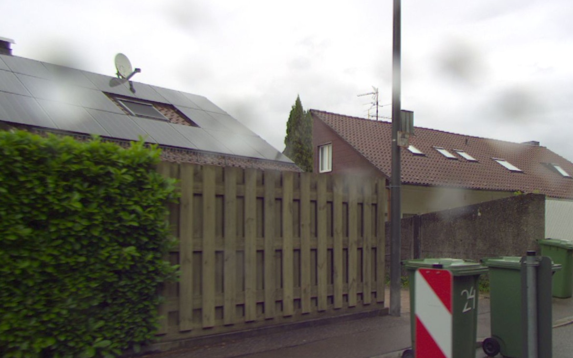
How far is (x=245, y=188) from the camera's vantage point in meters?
5.99

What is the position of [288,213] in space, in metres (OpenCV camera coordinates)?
(0.02, 0.41, 6.32)

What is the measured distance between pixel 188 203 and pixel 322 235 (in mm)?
1918

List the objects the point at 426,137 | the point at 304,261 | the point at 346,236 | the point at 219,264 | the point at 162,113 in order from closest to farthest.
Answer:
the point at 219,264
the point at 304,261
the point at 346,236
the point at 162,113
the point at 426,137

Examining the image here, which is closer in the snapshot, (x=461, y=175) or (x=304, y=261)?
(x=304, y=261)

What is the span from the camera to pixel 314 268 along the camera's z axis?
6568 millimetres

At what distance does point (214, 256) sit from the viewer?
5.67 meters

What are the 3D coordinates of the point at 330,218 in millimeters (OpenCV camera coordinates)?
(578, 505, 6746)

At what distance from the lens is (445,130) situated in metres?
29.2

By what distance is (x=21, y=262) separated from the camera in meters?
4.36

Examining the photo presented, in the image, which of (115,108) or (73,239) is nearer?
(73,239)

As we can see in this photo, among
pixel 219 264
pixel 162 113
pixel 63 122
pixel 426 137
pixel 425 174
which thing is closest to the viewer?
pixel 219 264

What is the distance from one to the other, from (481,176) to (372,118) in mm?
6272

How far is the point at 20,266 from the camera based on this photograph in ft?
14.4

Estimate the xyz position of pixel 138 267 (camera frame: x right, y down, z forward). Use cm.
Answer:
(-143, 83, 505)

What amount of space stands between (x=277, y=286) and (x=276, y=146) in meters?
10.1

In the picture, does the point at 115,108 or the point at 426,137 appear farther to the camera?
the point at 426,137

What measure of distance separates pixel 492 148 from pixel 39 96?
24.1 m

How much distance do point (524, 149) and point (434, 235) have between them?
2197cm

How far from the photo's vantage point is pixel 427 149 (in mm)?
24747

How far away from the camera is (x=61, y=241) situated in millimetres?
4620

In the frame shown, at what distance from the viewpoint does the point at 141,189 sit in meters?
5.18

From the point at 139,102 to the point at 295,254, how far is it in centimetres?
1004
